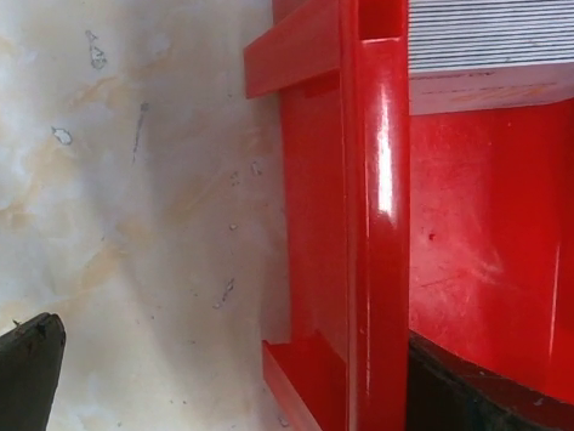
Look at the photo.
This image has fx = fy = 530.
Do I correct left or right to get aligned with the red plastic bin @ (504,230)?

Hmm, right.

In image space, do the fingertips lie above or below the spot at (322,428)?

The fingertips appear above the spot at (322,428) in the shot.

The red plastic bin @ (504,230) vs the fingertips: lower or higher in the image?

In the image, the red plastic bin @ (504,230) appears higher than the fingertips.

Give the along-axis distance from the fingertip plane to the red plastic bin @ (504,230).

4.3 centimetres along the approach axis.

